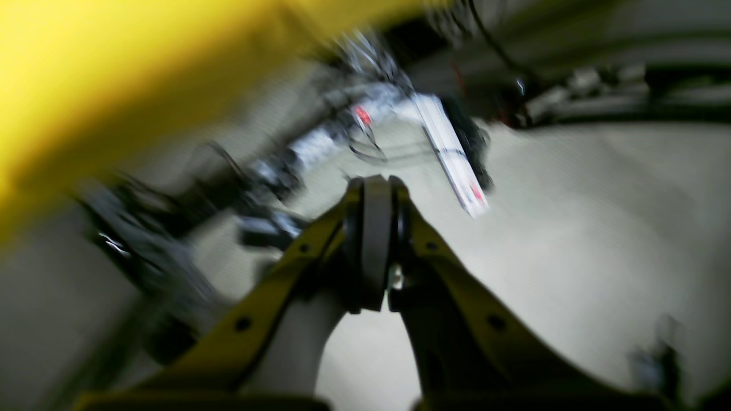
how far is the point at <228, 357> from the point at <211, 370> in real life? 0.3 centimeters
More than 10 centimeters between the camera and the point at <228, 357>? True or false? False
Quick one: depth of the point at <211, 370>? 5.3 centimeters
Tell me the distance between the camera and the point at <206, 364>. 5.4 centimeters
